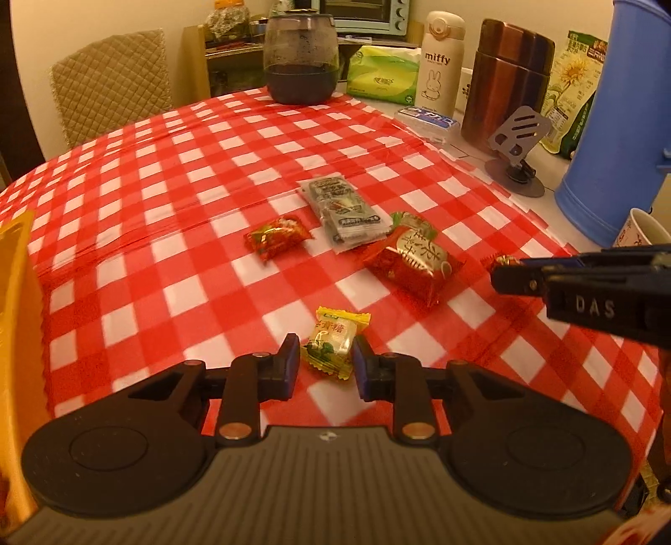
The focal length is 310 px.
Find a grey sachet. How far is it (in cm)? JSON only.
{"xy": [344, 212], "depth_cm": 24.1}
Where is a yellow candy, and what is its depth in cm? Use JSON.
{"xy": [334, 345], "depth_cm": 15.5}
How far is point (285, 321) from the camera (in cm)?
19.5
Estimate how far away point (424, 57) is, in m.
0.388
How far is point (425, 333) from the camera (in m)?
0.190
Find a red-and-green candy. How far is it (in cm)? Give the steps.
Position in the image: (277, 237)
Edge pixels: (251, 250), (302, 223)
Size in pixels = √((302 - 251)² + (250 - 223)²) = 58 px
Real size ≈ 4.4 cm
Depth = focal length × real size / size in pixels = 310 × 4.4 / 58 = 23.5 cm
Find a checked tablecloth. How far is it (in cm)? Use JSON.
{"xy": [168, 201], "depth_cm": 28.0}
